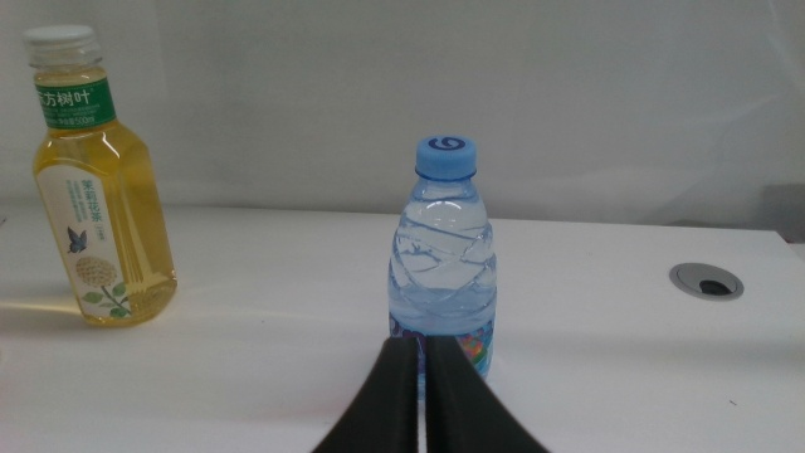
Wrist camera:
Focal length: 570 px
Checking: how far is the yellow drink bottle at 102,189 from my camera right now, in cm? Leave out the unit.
36.7

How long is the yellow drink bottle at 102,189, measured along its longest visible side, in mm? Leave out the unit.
207

